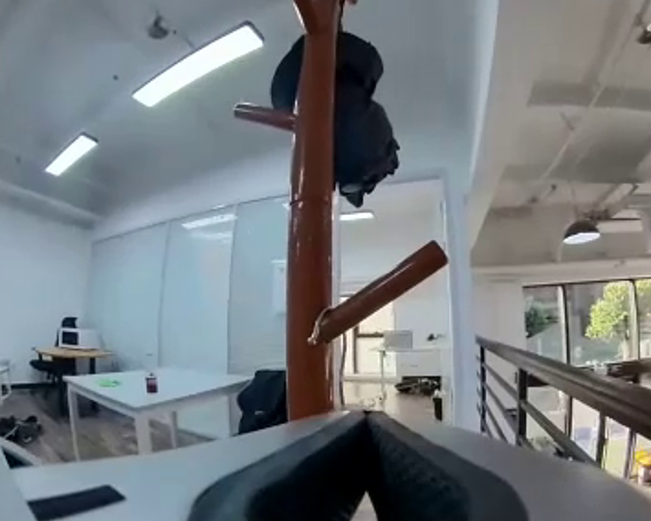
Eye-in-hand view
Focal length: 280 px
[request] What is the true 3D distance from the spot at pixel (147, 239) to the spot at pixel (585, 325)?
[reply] Looks like 23.5 feet.
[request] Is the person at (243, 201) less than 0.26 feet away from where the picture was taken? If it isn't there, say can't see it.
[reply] can't see it
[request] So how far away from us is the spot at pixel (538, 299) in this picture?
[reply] Roughly 13.4 feet from the viewpoint.
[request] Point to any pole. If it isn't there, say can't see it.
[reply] (316, 233)
